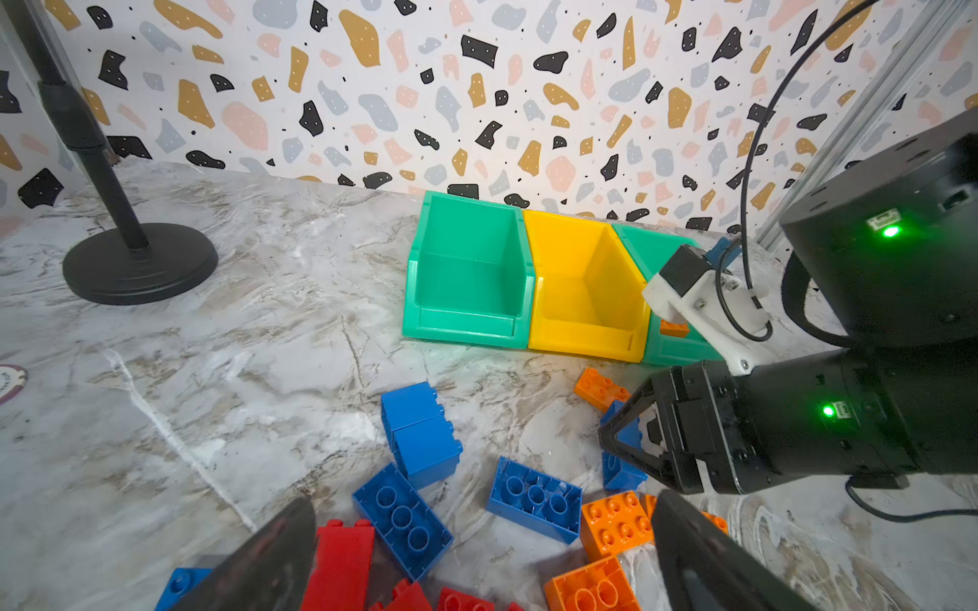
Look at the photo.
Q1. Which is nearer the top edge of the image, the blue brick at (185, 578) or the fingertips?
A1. The fingertips.

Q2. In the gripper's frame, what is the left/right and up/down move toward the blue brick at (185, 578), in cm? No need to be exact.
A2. Left 15 centimeters, down 10 centimeters.

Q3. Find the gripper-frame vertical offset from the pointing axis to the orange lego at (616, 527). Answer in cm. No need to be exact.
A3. Down 14 centimeters.

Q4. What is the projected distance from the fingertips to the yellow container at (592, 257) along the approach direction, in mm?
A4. 385 millimeters.

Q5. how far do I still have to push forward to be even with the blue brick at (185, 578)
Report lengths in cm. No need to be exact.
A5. 4 centimeters.

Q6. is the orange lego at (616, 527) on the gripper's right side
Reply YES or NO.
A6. YES.

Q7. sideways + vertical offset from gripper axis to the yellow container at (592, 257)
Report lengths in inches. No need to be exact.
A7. Right 6 inches, down 2 inches.

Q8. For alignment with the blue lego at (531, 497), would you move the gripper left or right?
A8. Right.

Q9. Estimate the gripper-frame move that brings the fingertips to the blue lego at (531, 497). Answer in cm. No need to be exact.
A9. Right 3 centimeters, down 13 centimeters, forward 10 centimeters.

